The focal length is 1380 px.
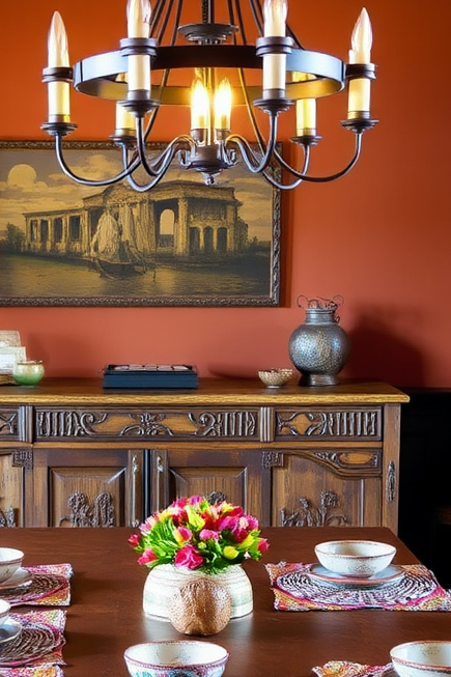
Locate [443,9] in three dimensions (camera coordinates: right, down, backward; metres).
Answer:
(0.92, -1.38, -5.95)

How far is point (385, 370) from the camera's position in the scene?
6.05 meters

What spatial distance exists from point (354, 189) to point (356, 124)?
3434 mm

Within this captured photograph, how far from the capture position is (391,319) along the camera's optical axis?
602 cm

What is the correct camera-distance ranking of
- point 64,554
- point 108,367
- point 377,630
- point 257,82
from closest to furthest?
point 377,630
point 64,554
point 257,82
point 108,367

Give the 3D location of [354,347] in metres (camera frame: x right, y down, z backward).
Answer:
(0.56, 0.04, -6.03)

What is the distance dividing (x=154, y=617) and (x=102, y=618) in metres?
0.11

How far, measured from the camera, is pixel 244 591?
276cm

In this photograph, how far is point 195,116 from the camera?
8.77 feet

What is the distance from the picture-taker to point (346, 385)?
223 inches

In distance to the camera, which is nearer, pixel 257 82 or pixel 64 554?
pixel 64 554

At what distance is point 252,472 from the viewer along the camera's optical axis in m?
5.38

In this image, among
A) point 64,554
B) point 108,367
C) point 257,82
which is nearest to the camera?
point 64,554

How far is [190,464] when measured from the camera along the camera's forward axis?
5.39 meters

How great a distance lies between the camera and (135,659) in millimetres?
2234

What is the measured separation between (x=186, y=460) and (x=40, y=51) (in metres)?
1.85

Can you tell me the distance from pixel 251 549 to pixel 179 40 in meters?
3.87

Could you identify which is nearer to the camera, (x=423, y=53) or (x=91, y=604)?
(x=91, y=604)

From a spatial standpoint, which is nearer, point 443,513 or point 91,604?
point 91,604

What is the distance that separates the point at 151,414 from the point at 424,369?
1.35m

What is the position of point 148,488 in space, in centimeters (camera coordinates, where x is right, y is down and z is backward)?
(-30, 59, -537)

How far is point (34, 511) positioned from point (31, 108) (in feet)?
5.68

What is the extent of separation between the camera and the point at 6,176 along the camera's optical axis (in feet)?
19.2
